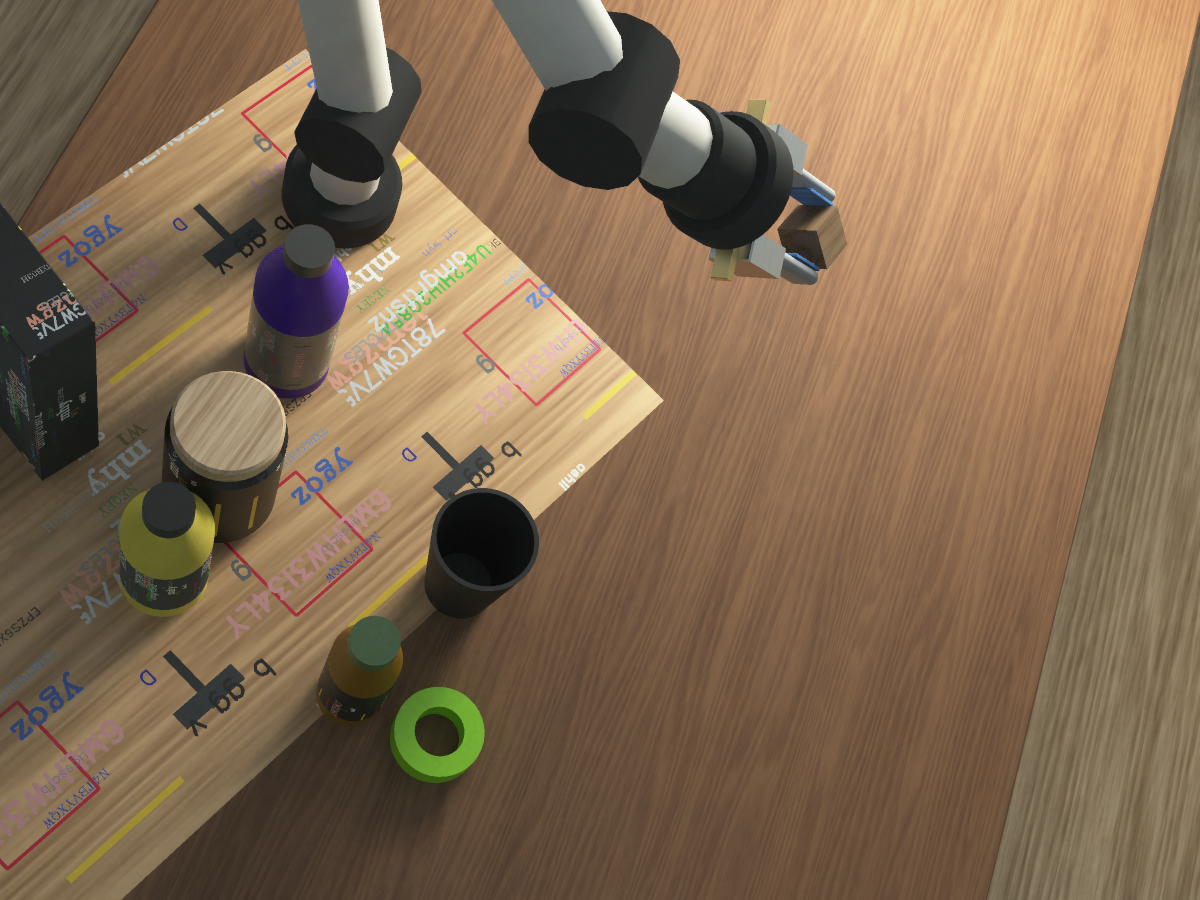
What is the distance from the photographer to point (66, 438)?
3.490ft

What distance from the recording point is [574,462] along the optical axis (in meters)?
1.197

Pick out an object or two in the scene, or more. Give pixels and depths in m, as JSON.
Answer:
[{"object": "cup", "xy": [478, 551], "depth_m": 1.138}]

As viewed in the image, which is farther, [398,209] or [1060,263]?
[1060,263]

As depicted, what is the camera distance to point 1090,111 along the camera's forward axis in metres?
1.445

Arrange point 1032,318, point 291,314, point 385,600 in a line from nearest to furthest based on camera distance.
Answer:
point 291,314 → point 385,600 → point 1032,318

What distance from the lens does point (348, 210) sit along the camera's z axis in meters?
1.188

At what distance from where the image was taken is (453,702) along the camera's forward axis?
1089mm

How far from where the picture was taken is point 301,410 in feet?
3.804

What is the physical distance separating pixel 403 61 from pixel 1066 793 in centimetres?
141.4

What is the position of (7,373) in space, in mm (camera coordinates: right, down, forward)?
(-346, -45, 993)

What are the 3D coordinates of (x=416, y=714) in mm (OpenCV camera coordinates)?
(-116, 168, 1080)

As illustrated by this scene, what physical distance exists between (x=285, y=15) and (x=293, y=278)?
0.330 meters

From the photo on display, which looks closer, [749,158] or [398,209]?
[749,158]

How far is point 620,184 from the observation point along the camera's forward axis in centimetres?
90.1

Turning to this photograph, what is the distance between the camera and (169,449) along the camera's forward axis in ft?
3.340

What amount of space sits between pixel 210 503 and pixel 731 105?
0.555 m

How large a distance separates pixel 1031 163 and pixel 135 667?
2.695 ft
